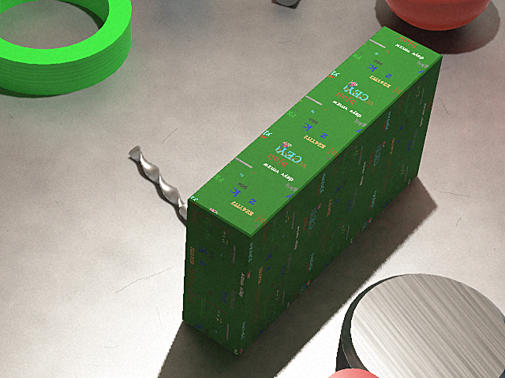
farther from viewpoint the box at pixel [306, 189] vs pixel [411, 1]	pixel [411, 1]
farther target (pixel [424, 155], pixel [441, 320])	pixel [424, 155]
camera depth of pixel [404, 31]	89.3 centimetres
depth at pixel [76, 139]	80.6 centimetres
